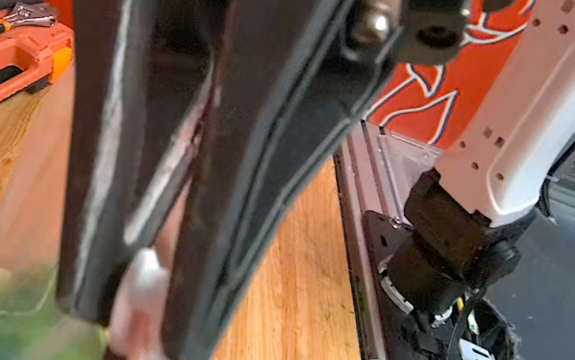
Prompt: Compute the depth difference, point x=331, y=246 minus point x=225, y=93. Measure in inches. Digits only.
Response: 20.5

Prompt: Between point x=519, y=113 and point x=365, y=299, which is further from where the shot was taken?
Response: point x=365, y=299

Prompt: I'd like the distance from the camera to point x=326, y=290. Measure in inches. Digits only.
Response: 21.5

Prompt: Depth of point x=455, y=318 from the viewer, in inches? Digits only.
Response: 23.2

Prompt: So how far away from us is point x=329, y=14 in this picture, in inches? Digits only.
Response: 3.1

